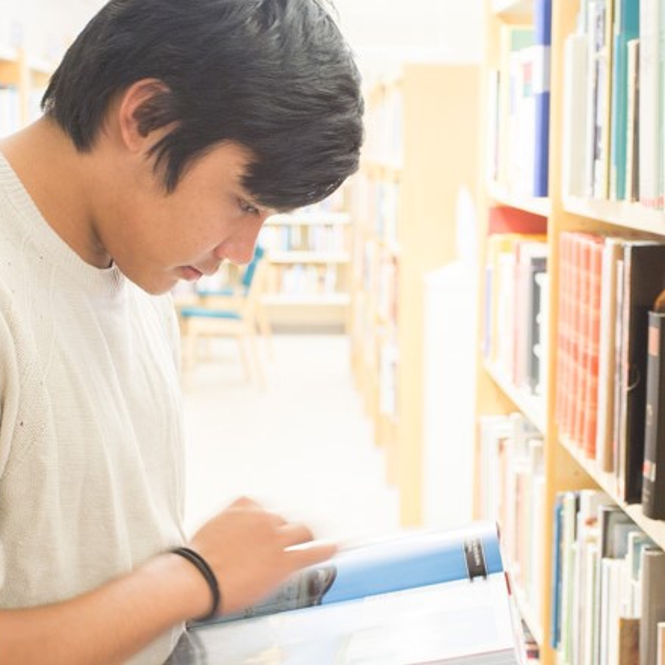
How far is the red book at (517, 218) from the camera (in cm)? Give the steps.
Endpoints: (488, 219), (547, 221)
Physical size ≈ 13.5 cm
Size in pixels = √((547 − 488)² + (221 − 219)²) = 59 px
Focal length ≈ 1370 px
Distance from the camera = focal length × physical size ÷ size in pixels = 1370 × 13.5 ÷ 59 = 313.5 cm
